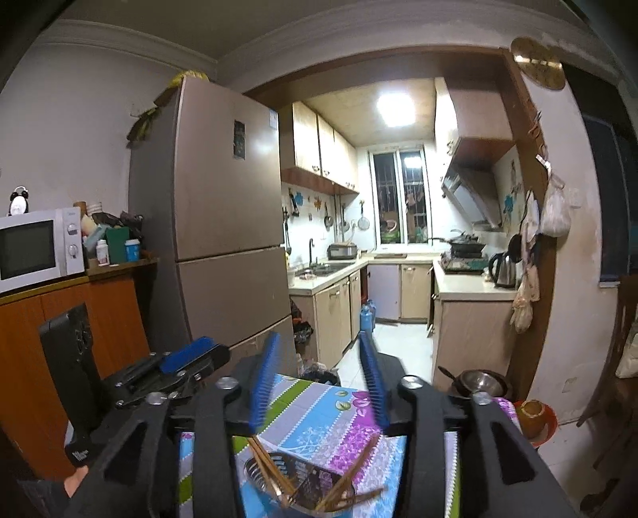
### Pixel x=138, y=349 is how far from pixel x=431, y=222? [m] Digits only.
3.27

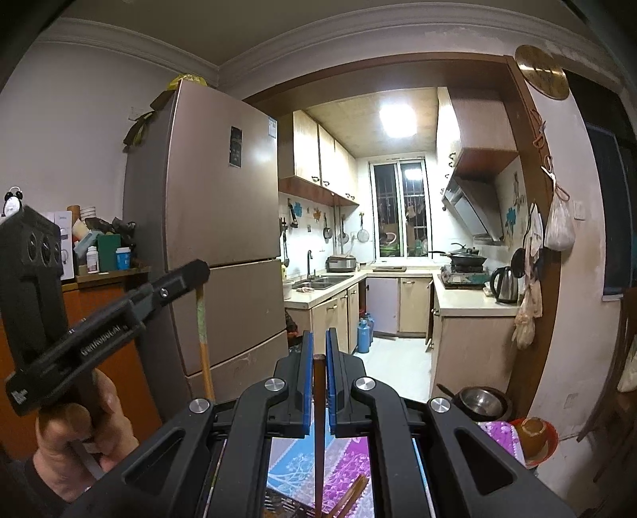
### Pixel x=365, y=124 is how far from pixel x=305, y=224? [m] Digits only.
1.25

